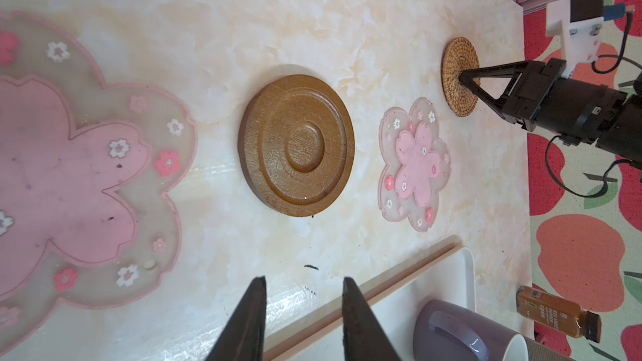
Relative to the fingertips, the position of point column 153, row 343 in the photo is lower.
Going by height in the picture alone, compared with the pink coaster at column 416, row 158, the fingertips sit lower.
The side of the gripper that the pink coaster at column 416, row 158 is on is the right.
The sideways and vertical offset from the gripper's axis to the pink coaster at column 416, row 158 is 0.139 m right and 0.070 m down.
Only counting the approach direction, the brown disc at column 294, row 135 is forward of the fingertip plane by 0.129 m.
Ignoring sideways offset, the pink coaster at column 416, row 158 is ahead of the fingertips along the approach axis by 0.211 m.
